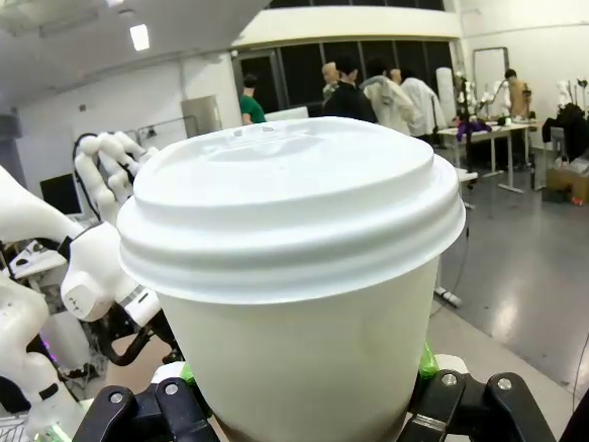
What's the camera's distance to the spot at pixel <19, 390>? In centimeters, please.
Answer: It's roughly 161 cm from the lens.
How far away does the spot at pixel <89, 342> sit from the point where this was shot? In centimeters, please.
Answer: It's about 208 cm away.
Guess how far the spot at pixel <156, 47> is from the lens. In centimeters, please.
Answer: Roughly 476 cm from the viewpoint.
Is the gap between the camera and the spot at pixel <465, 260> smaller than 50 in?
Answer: no
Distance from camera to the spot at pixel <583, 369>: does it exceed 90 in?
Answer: no
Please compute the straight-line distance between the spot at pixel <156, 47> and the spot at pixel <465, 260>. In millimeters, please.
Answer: Close to 4900 mm.
